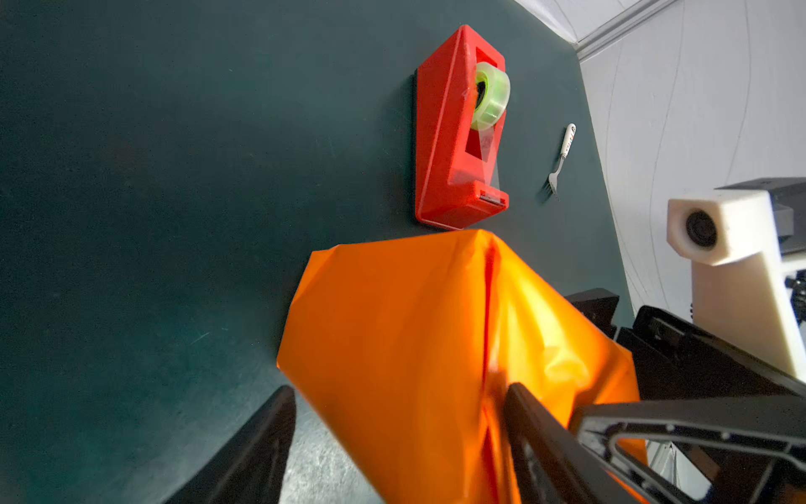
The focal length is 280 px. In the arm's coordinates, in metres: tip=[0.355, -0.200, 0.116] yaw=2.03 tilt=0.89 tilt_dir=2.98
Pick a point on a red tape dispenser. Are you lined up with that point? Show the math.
Red tape dispenser: pixel (463, 81)
Where the gripper would land if it went straight down: (395, 407)
Gap right in the picture ≈ 0.101 m
Gap up in the picture ≈ 0.200 m
Picture right, in the arm's axes = (cos(yaw), sin(yaw)) = (cos(2.03), sin(2.03)) = (-0.443, 0.896)
Picture up, in the arm's axes = (-sin(yaw), cos(yaw)) = (-0.896, -0.443)
Move = gap right · picture right + gap up · picture up = 0.101 · (-0.443, 0.896) + 0.200 · (-0.896, -0.443) = (-0.224, 0.002) m
Goal = tip + move = (0.355, -0.200) + (-0.224, 0.002) = (0.131, -0.198) m
Length of the move = √((-0.224)² + 0.002²) = 0.224 m
Lined up (within 0.02 m)? 0.224 ≥ 0.02, so no
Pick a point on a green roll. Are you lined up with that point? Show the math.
Green roll: pixel (491, 79)
Where the gripper would land if it went straight down: (395, 407)
Gap right in the picture ≈ 0.114 m
Gap up in the picture ≈ 0.196 m
Picture right, in the arm's axes = (cos(yaw), sin(yaw)) = (cos(2.03), sin(2.03)) = (-0.443, 0.896)
Picture up, in the arm's axes = (-sin(yaw), cos(yaw)) = (-0.896, -0.443)
Move = gap right · picture right + gap up · picture up = 0.114 · (-0.443, 0.896) + 0.196 · (-0.896, -0.443) = (-0.226, 0.015) m
Goal = tip + move = (0.355, -0.200) + (-0.226, 0.015) = (0.129, -0.185) m
Length of the move = √((-0.226)² + 0.015²) = 0.226 m
Lined up (within 0.02 m)? 0.226 ≥ 0.02, so no
